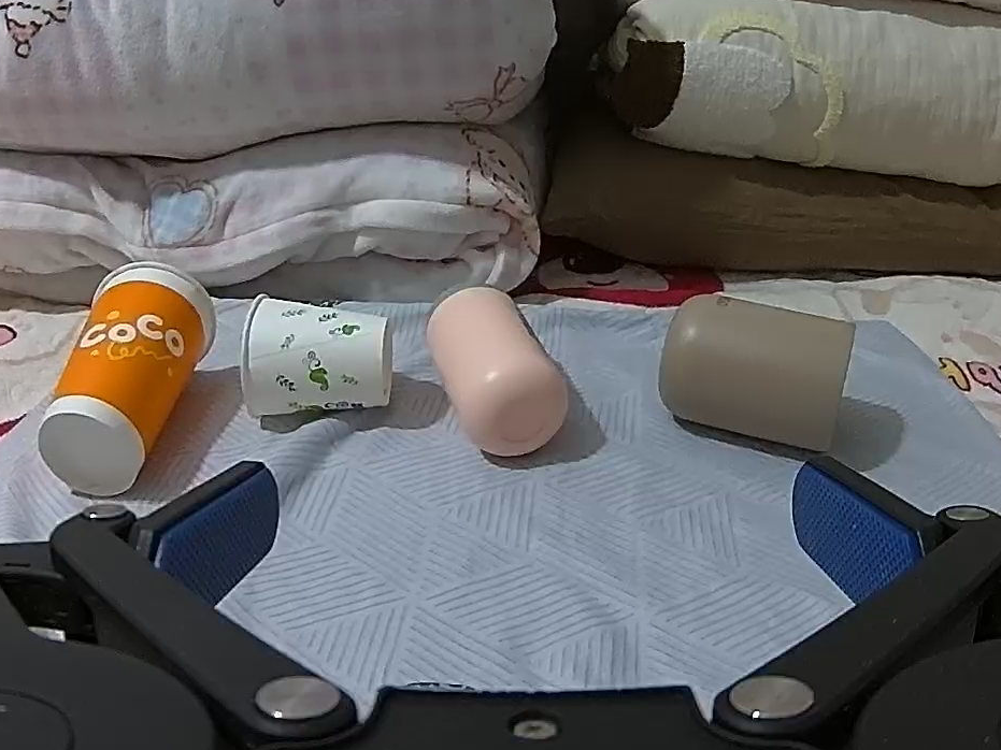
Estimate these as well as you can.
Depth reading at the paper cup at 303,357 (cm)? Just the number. 43.9
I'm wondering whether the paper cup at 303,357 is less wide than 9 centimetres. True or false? True
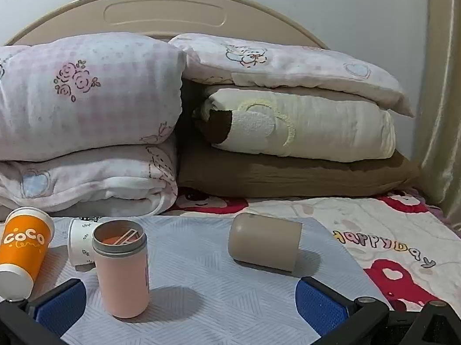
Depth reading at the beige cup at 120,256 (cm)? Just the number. 34.0
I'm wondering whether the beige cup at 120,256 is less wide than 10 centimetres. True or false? True
